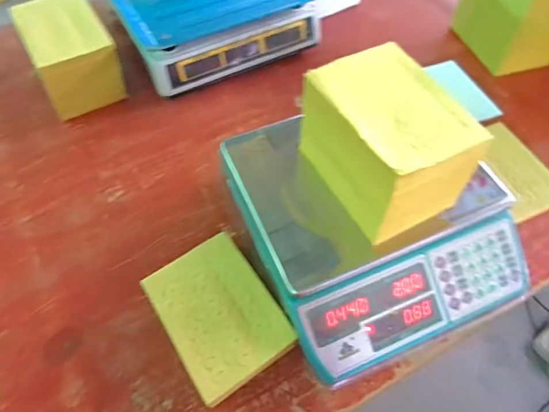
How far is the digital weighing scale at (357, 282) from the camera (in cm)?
51.4
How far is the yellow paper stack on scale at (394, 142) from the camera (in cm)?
44.7
